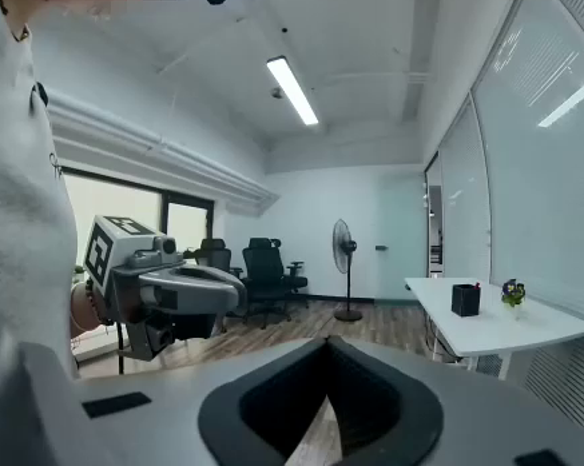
[request] Quick sanity check: the spot at (345, 334) more than 3m out from the camera? (Y/N)
[reply] N
[request] Which is nearer to us in this shot, the pen holder near (464, 299) or the spot at (444, 305)?
[reply] pen holder near (464, 299)
[request] How long would a straight line from the spot at (178, 353) to the pen holder near (464, 299) be? Answer in m.
[reply] 2.36
[request] Find the distance between the spot at (253, 176) and the camera. Answer in m.
[reply] 3.91
[request] Does the spot at (178, 353) appear closer to the camera than the spot at (201, 235) in this picture? (Y/N)
[reply] Y
